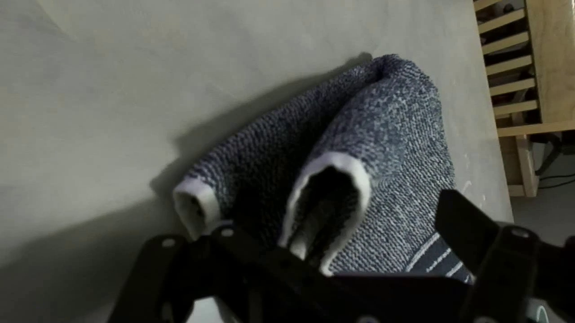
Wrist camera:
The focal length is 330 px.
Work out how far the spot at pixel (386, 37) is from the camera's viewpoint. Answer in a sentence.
It's about 311 mm away.
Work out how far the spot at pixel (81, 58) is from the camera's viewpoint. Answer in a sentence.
It's about 117 mm away.
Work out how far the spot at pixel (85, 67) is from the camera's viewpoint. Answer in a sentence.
It's about 117 mm away.
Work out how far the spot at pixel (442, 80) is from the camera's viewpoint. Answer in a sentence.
It's about 430 mm away.
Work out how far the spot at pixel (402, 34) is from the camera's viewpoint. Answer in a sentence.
It's about 341 mm away.
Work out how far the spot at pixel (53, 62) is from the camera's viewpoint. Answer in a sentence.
It's about 110 mm away.
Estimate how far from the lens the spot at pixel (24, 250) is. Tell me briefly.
101 mm, roughly.
